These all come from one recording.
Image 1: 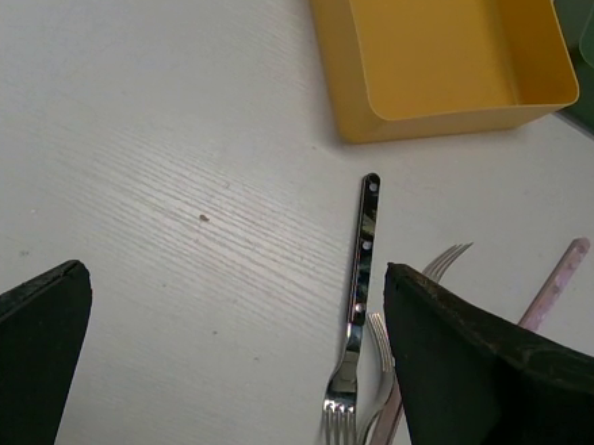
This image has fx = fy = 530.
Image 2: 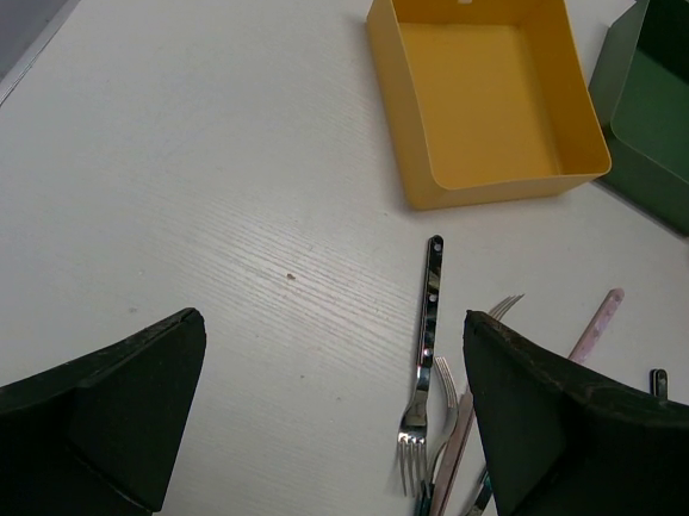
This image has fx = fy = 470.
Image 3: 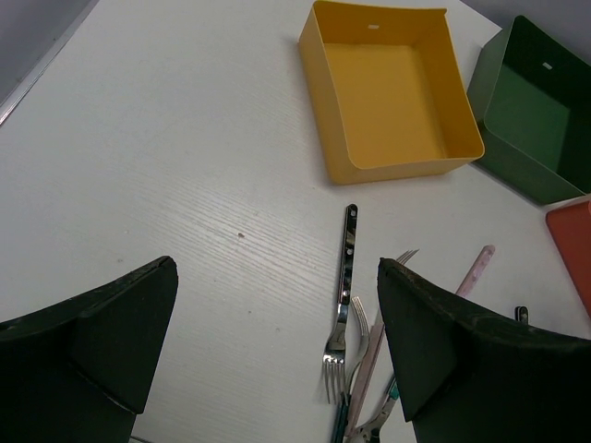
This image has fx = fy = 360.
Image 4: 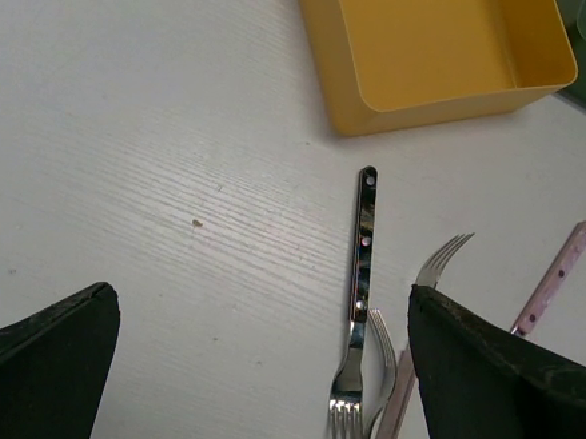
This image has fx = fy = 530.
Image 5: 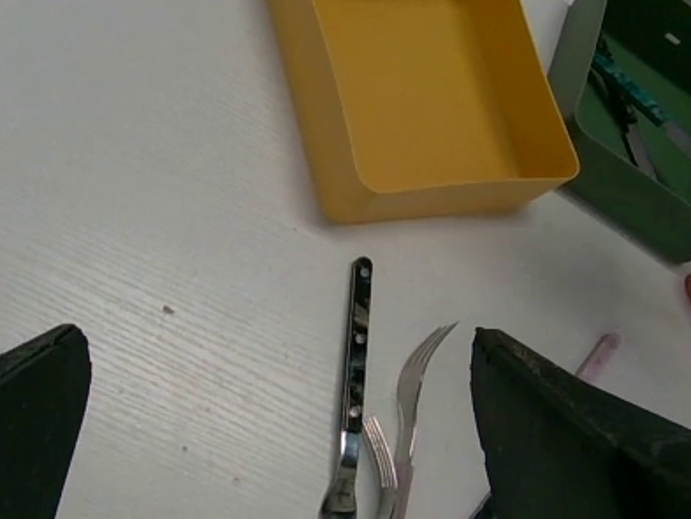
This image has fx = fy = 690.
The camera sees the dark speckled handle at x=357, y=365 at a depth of seventeen inches.
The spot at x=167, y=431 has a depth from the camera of fifteen inches.
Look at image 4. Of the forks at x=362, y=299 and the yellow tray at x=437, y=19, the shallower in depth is the forks.
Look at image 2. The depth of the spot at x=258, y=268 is fifteen inches.
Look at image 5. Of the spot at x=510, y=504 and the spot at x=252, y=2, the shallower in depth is the spot at x=510, y=504.
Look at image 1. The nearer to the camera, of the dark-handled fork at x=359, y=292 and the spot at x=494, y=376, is the spot at x=494, y=376.
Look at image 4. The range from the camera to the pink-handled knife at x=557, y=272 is seventeen inches.
